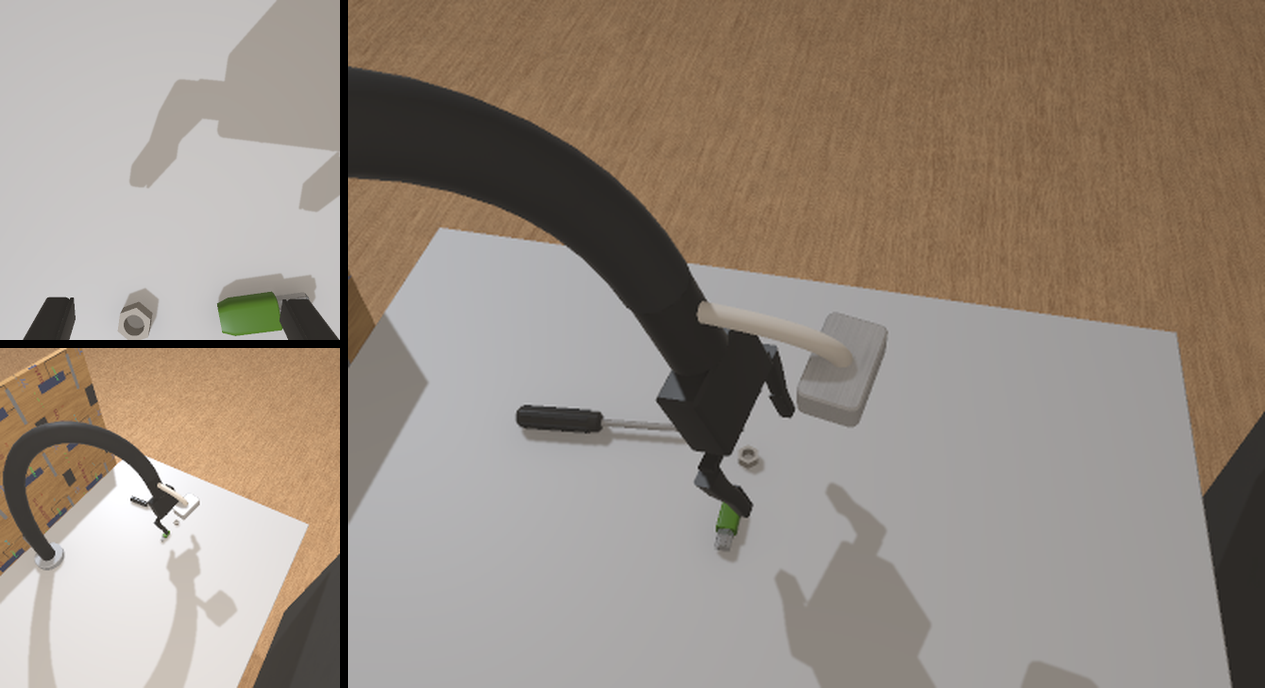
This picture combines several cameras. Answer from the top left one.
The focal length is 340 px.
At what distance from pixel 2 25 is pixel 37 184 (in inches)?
3.63

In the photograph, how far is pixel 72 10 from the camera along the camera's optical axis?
185 millimetres

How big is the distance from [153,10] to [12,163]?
0.374ft

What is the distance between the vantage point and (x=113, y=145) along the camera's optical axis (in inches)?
7.22

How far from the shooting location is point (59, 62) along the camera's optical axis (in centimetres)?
18.6

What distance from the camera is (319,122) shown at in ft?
0.57

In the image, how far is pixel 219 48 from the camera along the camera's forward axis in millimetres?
179

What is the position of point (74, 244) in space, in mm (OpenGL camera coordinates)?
(-53, -41, -185)

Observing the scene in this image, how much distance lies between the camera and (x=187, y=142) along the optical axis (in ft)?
0.59

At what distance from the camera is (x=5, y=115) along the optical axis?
188 mm

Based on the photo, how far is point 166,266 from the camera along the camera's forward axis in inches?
7.13

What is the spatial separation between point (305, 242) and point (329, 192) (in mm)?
27

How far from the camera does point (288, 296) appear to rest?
17.0cm

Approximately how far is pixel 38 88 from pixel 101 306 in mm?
125

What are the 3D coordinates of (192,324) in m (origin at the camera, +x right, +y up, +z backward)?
(0.012, -0.081, -0.180)

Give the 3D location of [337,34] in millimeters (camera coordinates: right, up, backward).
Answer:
(84, 68, -175)
